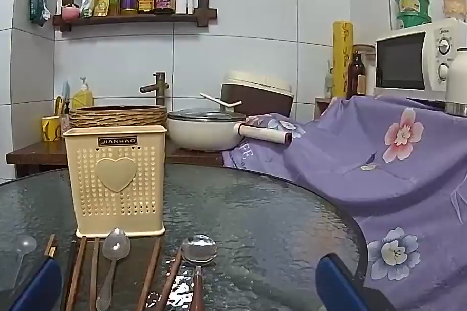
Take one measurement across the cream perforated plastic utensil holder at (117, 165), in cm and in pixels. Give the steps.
Actual size ~ 13.3 cm
Edges: (71, 183), (163, 180)
Size in the image = sqrt((163 - 71)**2 + (183 - 180)**2) = 92 px
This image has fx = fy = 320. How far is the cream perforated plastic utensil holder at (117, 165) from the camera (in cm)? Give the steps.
Depth = focal length * actual size / size in the image = 320 * 13.3 / 92 = 46.3 cm
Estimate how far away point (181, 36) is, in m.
1.404
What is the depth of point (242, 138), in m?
1.081
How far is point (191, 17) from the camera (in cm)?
132.0
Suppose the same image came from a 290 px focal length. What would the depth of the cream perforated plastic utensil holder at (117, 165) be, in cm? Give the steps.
Depth = focal length * actual size / size in the image = 290 * 13.3 / 92 = 41.9 cm
